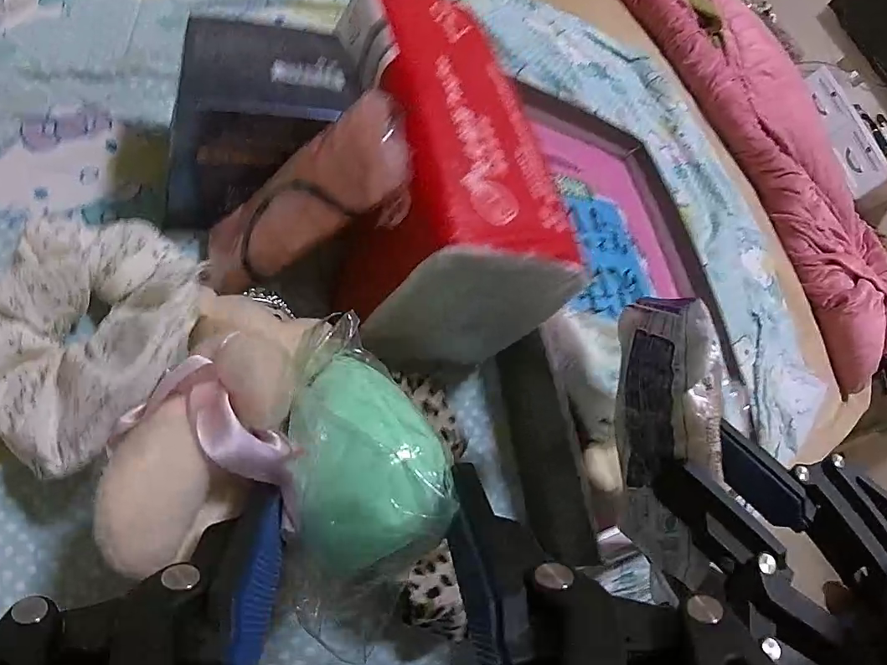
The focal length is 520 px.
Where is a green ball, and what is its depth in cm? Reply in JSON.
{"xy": [372, 466], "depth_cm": 11.0}
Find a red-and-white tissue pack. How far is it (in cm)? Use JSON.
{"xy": [479, 262], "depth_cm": 15.8}
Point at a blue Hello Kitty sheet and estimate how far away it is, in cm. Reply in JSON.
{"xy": [8, 35], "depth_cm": 19.8}
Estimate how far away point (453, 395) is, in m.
0.239
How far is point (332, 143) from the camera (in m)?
0.161
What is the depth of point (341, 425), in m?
0.115
